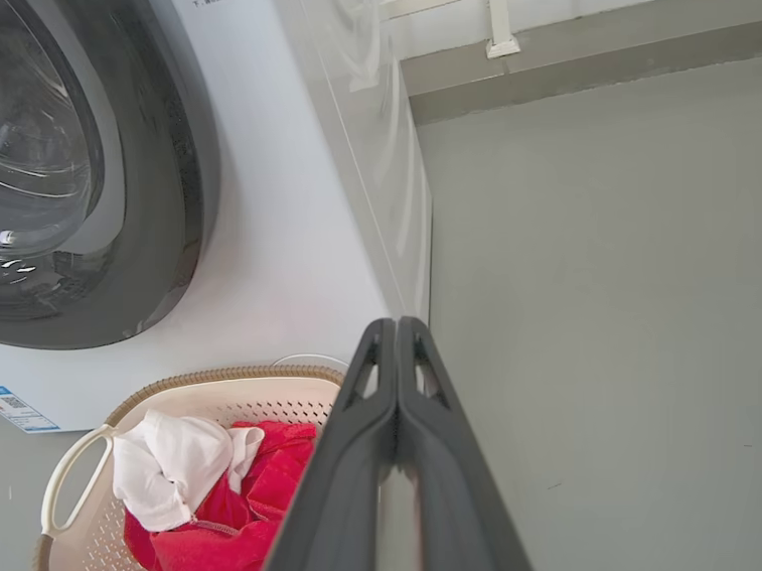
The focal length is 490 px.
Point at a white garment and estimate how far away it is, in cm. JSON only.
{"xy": [176, 452], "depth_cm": 46.6}
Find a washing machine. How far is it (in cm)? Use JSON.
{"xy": [92, 105], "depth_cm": 33.5}
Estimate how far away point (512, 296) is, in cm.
69.0
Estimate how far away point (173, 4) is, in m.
0.31
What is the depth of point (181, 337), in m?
0.53
